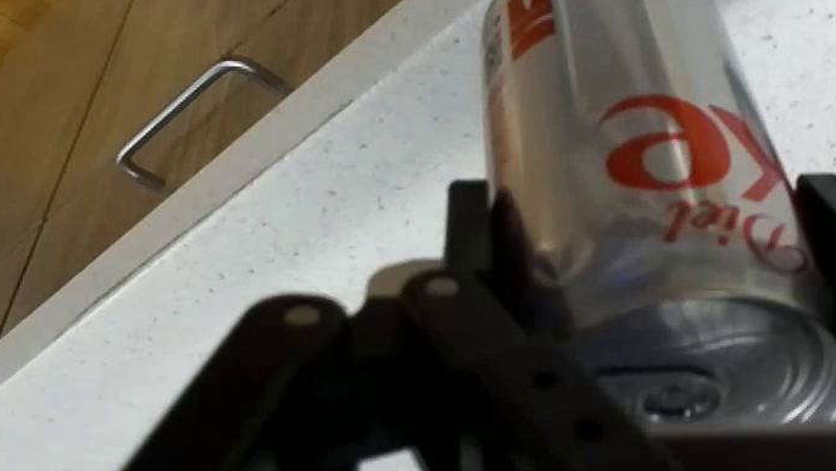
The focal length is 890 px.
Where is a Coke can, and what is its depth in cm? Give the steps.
Position in the image: (639, 182)
Endpoints: (521, 244), (774, 151)
Size in pixels = √((774 - 521)² + (244 - 151)²) = 270 px
Physical size ≈ 4.6 cm
Distance from the camera = focal length · physical size / size in pixels = 890 · 4.6 / 270 = 15.2 cm
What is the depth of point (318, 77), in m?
0.320
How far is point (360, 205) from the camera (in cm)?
31.9
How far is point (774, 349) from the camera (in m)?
0.135
